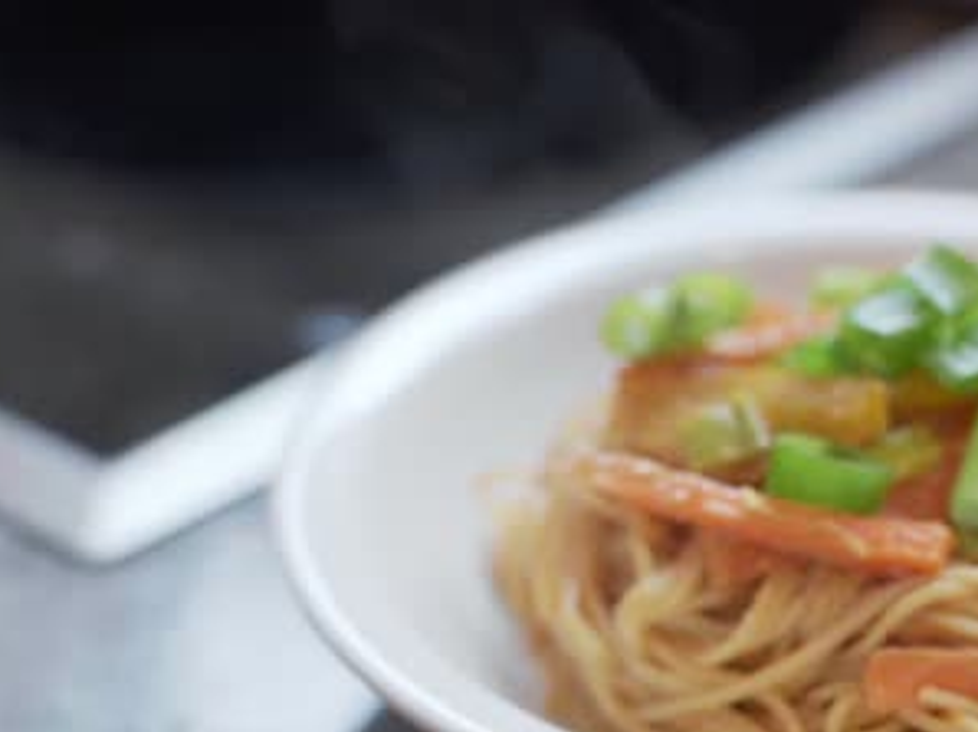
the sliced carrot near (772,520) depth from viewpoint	54.5 centimetres
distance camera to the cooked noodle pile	55.2 centimetres
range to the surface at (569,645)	56.3 centimetres
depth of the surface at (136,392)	75.6 centimetres
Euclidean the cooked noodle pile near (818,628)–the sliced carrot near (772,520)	2.1 centimetres
